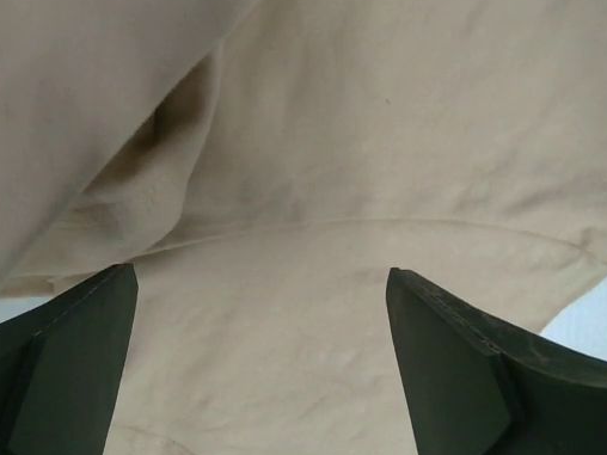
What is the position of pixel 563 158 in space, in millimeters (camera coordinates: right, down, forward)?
(101, -27, 207)

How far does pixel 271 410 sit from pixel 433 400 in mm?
139

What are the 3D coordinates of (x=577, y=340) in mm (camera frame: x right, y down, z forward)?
(131, 54, 257)

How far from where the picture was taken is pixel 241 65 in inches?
6.40

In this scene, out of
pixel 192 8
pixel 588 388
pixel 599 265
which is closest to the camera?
pixel 588 388

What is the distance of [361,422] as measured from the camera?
0.25 metres

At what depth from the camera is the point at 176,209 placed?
0.18 m

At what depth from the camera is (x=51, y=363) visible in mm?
88

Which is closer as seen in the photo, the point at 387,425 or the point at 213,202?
the point at 213,202

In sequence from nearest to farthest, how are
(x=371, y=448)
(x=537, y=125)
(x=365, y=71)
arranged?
(x=365, y=71), (x=537, y=125), (x=371, y=448)

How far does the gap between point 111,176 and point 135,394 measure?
101 millimetres

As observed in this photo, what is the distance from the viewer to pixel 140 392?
0.704 ft

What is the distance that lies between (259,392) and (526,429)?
0.17 metres

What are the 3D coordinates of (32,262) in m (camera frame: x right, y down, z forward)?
(-0.094, 0.012, 0.173)

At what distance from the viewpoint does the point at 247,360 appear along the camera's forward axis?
0.22 meters

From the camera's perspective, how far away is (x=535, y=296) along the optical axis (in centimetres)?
23.8

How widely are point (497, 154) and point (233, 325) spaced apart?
12.3 cm

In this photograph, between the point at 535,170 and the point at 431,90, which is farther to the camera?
the point at 535,170

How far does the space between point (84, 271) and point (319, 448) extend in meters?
0.14

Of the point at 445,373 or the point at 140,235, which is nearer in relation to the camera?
the point at 445,373

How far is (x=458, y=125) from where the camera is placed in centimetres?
19.1

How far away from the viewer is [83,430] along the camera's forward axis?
0.10 m

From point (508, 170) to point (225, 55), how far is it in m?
0.12
